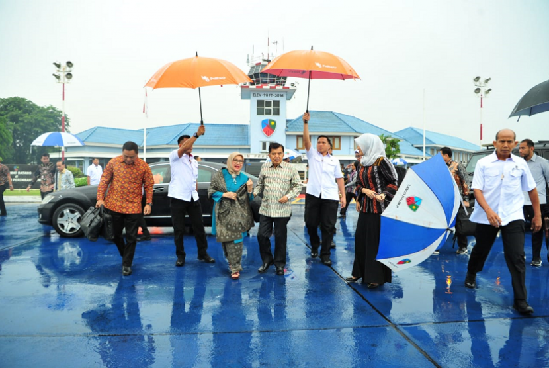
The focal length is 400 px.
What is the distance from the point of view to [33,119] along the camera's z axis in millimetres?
56344

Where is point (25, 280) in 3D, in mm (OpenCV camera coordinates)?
(-3117, 1213, 4984)

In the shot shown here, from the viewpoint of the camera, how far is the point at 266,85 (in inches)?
1422

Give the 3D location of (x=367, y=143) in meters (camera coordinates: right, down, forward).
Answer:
(1.09, -0.47, 4.69)

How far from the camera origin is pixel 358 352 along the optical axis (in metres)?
3.04

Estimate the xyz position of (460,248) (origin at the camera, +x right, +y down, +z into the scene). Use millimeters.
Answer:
(3090, 1074, 6633)

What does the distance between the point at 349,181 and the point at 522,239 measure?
6.54 metres

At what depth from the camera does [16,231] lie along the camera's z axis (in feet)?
28.7

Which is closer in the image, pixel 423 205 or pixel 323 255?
pixel 423 205

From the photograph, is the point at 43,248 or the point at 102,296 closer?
the point at 102,296

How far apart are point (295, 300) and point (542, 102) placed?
467 centimetres

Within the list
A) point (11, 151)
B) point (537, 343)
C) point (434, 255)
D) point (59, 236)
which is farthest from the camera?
point (11, 151)

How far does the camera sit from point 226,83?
17.1 feet

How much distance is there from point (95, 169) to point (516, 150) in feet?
38.7

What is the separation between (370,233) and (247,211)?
1607mm

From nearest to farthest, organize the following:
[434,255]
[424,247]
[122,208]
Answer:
1. [424,247]
2. [122,208]
3. [434,255]

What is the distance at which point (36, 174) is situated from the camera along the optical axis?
11742mm

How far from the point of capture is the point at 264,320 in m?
3.68

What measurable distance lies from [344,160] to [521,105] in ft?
107

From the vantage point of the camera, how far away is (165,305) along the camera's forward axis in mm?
4094

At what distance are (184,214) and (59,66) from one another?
59.7 ft

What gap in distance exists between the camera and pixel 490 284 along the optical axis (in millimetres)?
4816

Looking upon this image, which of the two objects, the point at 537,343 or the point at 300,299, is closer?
the point at 537,343
